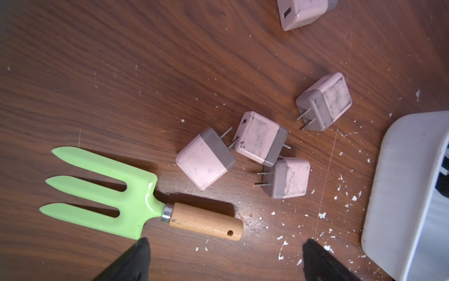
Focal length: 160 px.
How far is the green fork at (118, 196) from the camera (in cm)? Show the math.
Actual size ≈ 18.9 cm
Opposite edges: (48, 178), (243, 230)
Size in the image = √((243 − 48)² + (230 − 178)²) = 202 px
Distance from the camera = focal length × actual size ÷ size in the image = 160 × 18.9 ÷ 202 = 15.0 cm
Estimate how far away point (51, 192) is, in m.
0.141
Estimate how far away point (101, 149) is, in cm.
14.6
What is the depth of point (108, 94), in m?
0.139
